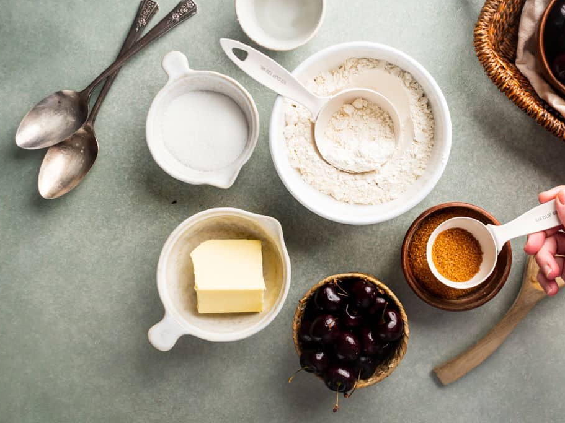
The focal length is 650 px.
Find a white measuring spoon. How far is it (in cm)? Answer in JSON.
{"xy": [317, 103], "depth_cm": 53.9}
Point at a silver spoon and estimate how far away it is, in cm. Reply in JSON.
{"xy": [84, 140], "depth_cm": 58.0}
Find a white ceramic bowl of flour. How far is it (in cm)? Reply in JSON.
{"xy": [352, 208], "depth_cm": 55.0}
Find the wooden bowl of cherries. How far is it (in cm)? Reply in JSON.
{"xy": [350, 332], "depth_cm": 52.7}
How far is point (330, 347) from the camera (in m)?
0.535
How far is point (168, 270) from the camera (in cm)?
54.5
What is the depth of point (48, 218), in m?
0.588
